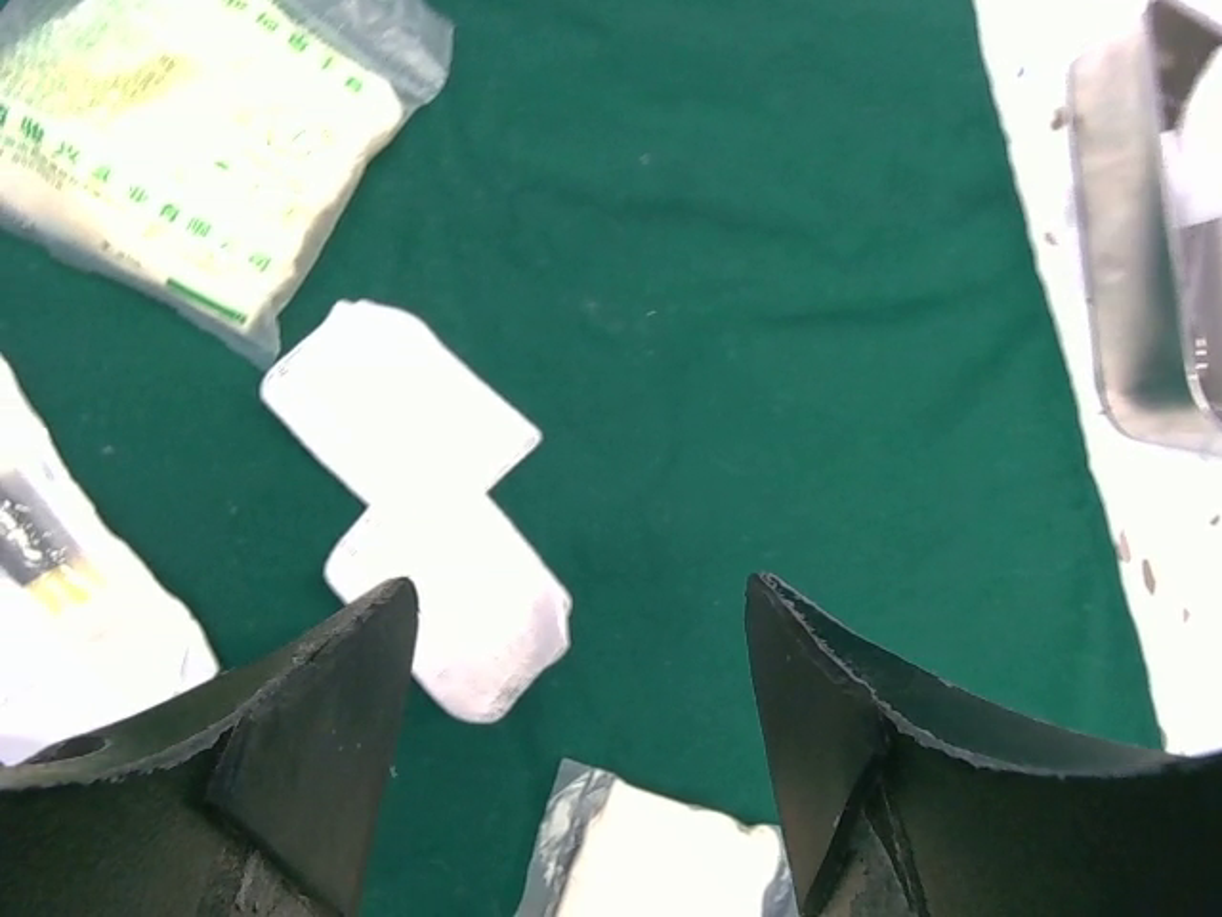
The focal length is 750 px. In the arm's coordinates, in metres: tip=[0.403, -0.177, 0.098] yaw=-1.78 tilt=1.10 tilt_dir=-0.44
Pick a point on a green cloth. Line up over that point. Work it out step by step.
Green cloth: pixel (715, 230)
Going straight down, the gripper lands at: (484, 597)
Gap right in the image ≈ 0.084 m
Gap up in the image ≈ 0.138 m
Image right, in the arm's axes = (cos(yaw), sin(yaw)) = (cos(-1.78), sin(-1.78)) = (-0.208, -0.978)
Image up, in the arm's axes = (-sin(yaw), cos(yaw)) = (0.978, -0.208)
Move = gap right × image right + gap up × image up = 0.084 × (-0.208, -0.978) + 0.138 × (0.978, -0.208) = (0.117, -0.111) m
Target = tip + move = (0.403, -0.177) + (0.117, -0.111) = (0.520, -0.288) m
Distance to move = √(0.117² + (-0.111)²) = 0.161 m
Lined up already (within 0.02 m)? 0.161 ≥ 0.02, so no
